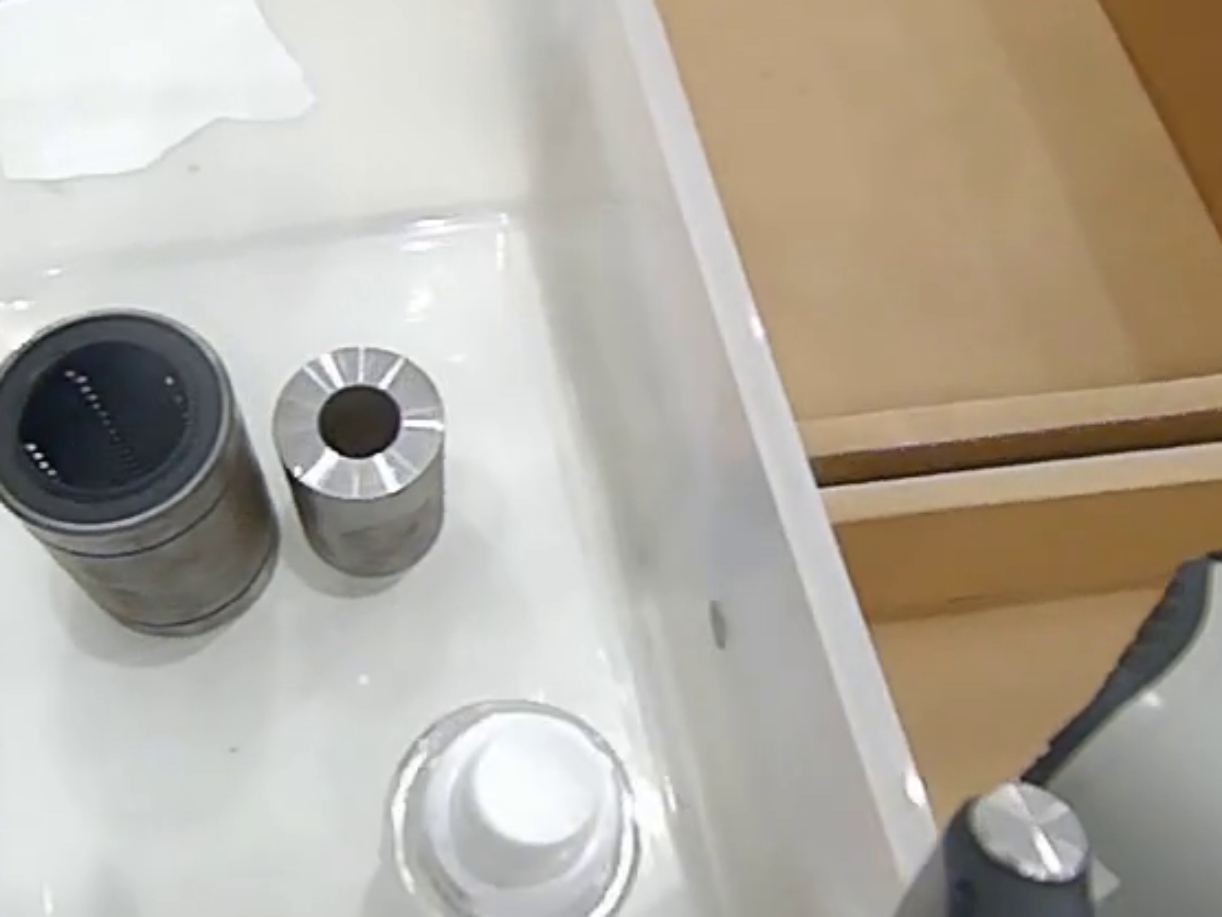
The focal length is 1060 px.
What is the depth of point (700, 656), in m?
0.24
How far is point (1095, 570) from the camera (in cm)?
25.8
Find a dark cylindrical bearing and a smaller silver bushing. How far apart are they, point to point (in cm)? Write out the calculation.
Dark cylindrical bearing: pixel (106, 432), depth ≈ 24.7 cm
Smaller silver bushing: pixel (361, 416), depth ≈ 24.3 cm
Offset in the image plane ≈ 6.1 cm
Depth offset = 24.7 − 24.3 = 0.4 cm
Distance = √(offset in the image plane² + depth offset²) = √(6.1² + 0.4²) = 6.1 cm
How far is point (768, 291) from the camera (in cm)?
30.9
